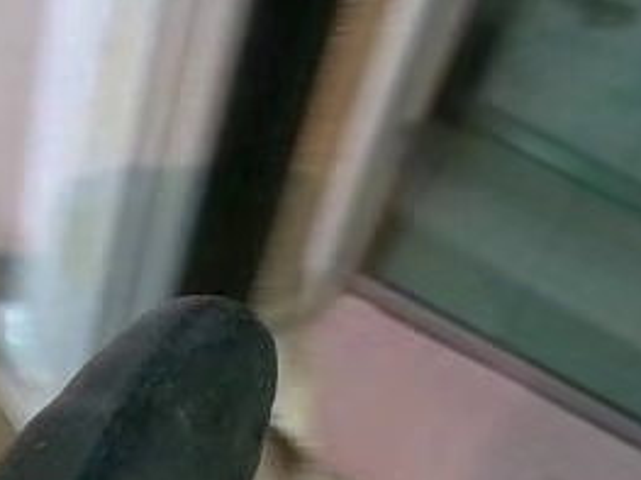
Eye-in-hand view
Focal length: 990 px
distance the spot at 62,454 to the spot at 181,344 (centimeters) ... 2
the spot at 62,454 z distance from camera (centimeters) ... 7
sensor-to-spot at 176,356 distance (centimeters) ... 9
